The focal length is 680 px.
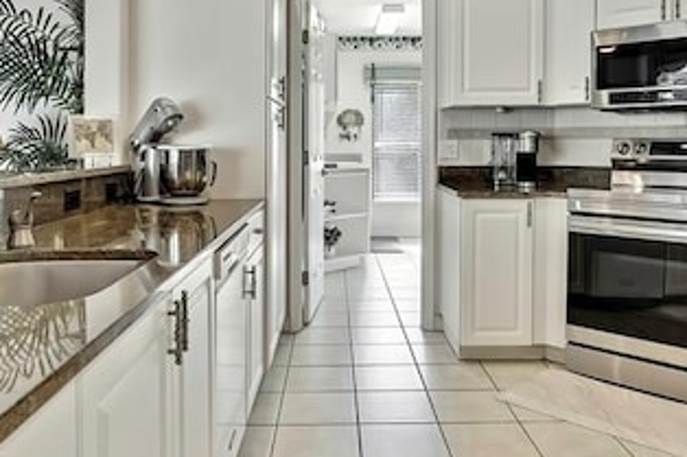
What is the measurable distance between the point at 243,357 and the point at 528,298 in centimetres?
166

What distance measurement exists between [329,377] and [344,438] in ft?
2.28

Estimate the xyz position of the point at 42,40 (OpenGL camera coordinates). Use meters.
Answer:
(-1.79, 1.14, -4.15)

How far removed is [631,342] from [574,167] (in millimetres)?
1127

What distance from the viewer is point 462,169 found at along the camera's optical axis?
4.06m

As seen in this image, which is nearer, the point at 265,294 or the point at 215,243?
the point at 215,243

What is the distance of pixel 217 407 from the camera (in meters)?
2.03

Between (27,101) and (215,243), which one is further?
(27,101)

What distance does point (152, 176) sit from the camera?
9.81ft

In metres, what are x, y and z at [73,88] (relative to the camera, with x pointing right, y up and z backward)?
(-1.56, 0.83, -4.05)

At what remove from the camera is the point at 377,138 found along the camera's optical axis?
26.4 feet

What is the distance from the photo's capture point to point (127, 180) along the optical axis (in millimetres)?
3179

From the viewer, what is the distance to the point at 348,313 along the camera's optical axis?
470cm

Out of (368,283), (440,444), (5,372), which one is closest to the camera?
(5,372)

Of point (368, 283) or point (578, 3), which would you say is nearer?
point (578, 3)

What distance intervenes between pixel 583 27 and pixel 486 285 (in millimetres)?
1463

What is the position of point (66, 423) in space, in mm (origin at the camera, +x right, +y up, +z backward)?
(-353, -245, -960)

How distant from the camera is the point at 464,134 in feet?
13.2

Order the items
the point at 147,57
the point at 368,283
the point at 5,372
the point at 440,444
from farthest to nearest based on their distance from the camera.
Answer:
the point at 368,283, the point at 147,57, the point at 440,444, the point at 5,372

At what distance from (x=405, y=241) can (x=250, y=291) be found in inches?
216

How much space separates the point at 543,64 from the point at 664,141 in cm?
76

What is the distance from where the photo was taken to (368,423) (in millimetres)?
2931

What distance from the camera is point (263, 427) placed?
2.91 m
